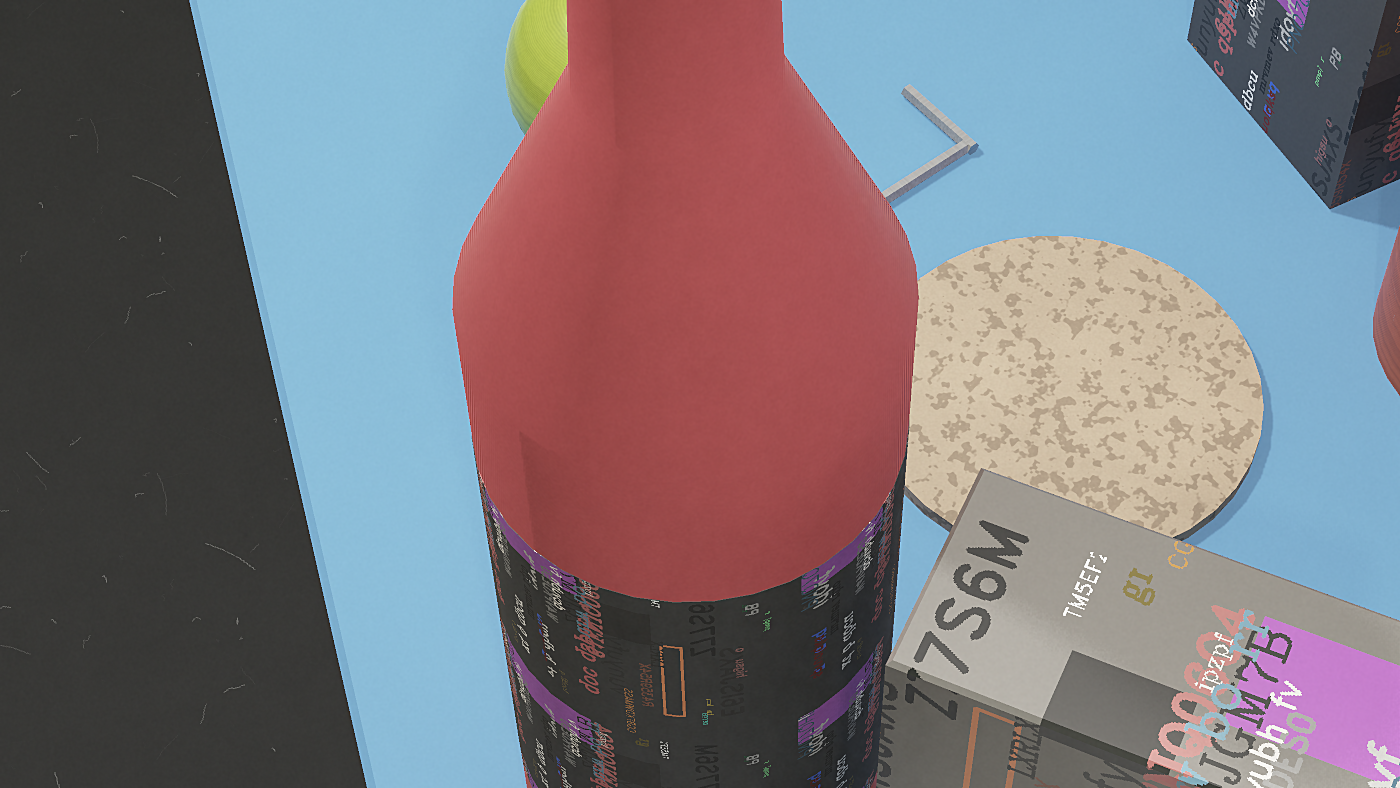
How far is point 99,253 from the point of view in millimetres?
1690

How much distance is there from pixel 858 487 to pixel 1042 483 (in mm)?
200

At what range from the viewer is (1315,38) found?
2.144 ft

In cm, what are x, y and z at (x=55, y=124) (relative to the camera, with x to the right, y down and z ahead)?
(-42.3, -17.7, 175.3)

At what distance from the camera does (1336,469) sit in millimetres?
635

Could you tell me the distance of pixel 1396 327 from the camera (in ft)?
2.092

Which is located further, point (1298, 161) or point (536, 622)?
point (1298, 161)

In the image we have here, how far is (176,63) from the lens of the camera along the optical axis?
1783mm

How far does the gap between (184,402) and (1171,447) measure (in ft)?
3.525

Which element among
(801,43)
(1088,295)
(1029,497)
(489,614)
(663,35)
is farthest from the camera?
(801,43)

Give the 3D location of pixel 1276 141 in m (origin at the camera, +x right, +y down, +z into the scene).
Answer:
(0.149, -0.065, 0.691)

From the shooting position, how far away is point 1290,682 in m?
0.393

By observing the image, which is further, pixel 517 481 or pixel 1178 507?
pixel 1178 507

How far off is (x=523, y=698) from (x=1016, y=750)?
13.7cm

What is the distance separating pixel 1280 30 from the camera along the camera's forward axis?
0.667 meters

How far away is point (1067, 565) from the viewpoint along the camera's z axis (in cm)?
40.5

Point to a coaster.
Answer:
(1080, 384)

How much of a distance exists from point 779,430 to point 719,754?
96 mm
